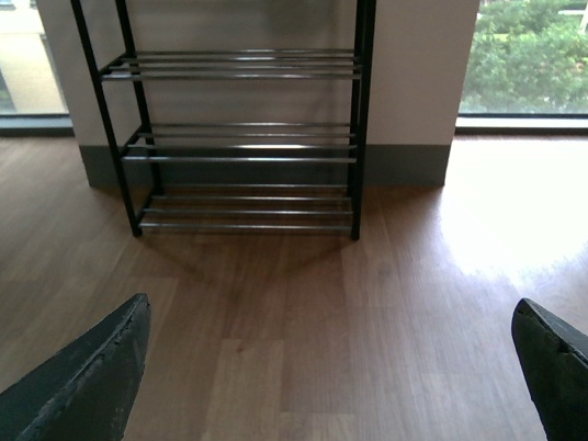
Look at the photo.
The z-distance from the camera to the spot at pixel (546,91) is 143.4 centimetres.
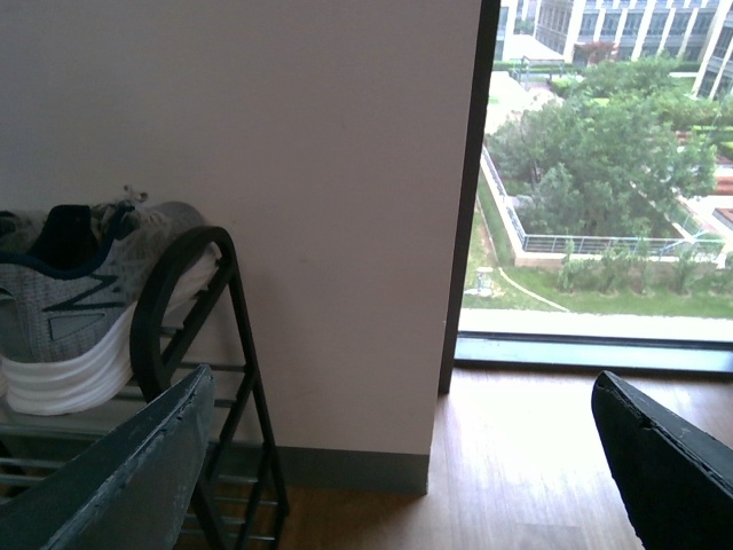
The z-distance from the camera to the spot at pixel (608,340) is 107.7 centimetres.
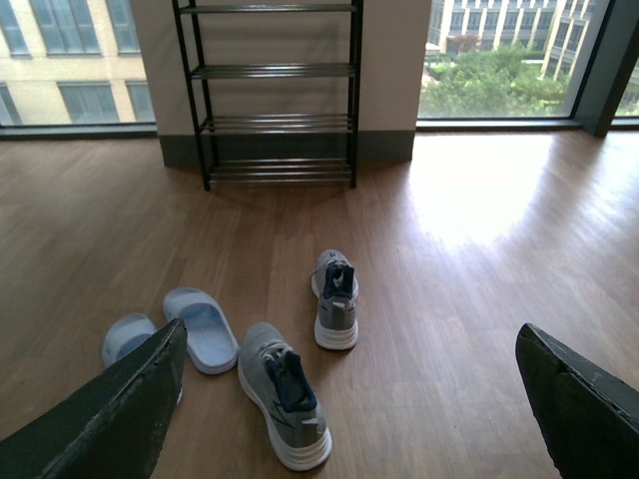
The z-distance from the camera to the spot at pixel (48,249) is 101.4 centimetres.
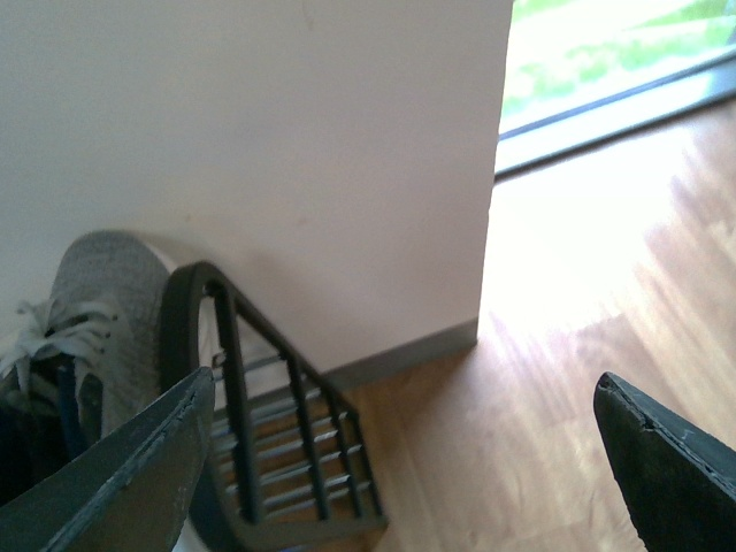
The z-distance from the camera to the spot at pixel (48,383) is 20.6 centimetres.
